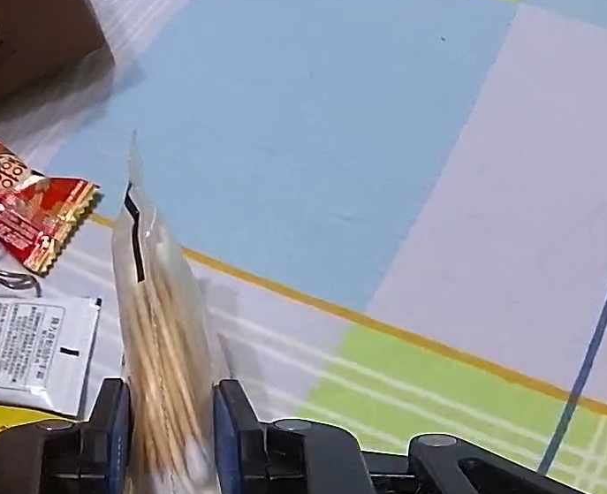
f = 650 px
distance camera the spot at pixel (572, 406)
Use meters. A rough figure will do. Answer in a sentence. Looking through the camera, the spot at pixel (572, 406) is about 0.19 meters away.
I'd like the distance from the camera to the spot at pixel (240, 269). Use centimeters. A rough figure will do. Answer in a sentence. Seen from the camera, the spot at pixel (240, 269) lies at a depth of 23 centimeters.
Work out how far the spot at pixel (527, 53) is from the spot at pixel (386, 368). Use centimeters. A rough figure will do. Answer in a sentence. A straight line from the spot at pixel (527, 53) to the spot at pixel (386, 368) would be 15 centimeters long.
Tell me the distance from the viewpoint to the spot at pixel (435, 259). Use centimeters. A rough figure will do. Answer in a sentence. In camera coordinates, the spot at pixel (435, 259) has a depth of 22 centimeters.
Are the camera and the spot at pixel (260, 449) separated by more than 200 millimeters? No.
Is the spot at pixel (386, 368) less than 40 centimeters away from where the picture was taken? Yes.
